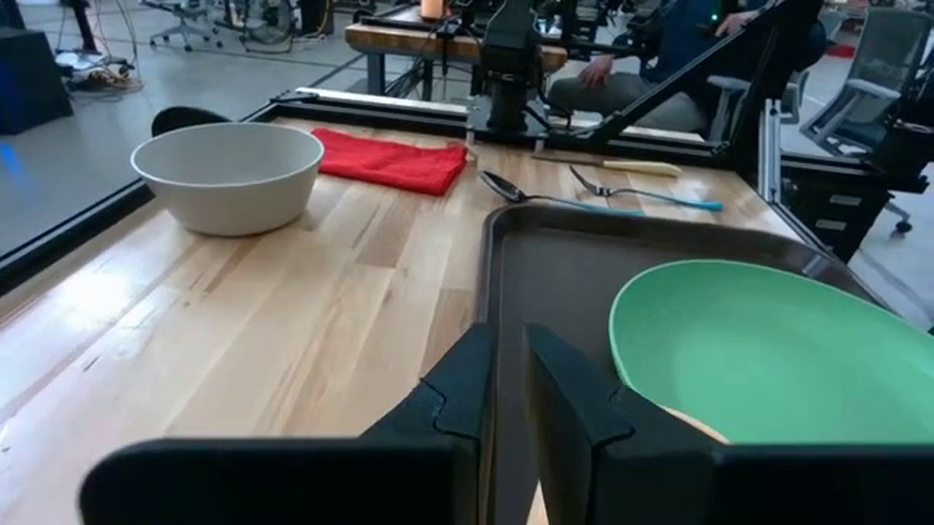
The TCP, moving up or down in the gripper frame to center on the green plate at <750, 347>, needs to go 5.2 inches down.
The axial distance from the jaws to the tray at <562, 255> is 14.1 inches.
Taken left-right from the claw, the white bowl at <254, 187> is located 7.7 inches to the left.
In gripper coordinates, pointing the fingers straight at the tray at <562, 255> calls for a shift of 3.2 inches to the right and 3.9 inches down.
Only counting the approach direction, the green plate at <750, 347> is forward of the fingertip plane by 9.1 inches.
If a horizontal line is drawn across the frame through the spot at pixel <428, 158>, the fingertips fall below it.
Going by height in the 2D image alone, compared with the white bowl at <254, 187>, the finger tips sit lower.
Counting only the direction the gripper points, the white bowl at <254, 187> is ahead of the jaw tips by 12.1 inches.
